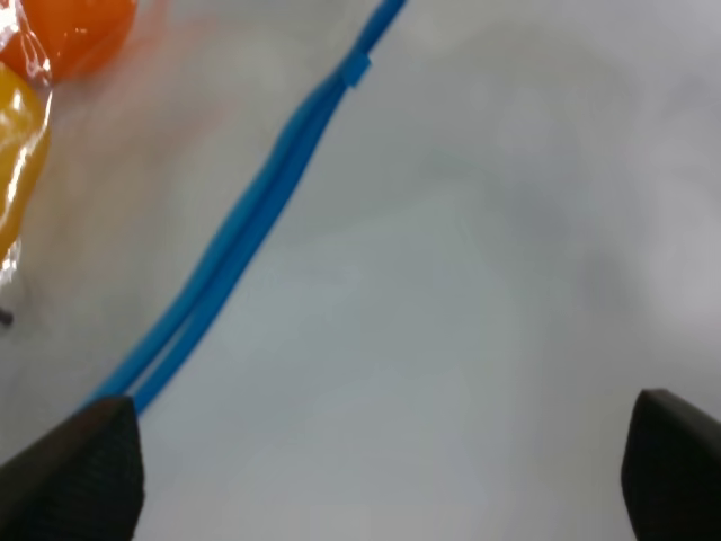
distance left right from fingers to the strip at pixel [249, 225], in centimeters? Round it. Approximately 5 centimeters left.
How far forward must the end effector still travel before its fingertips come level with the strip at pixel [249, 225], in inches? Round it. That'd be 7 inches.
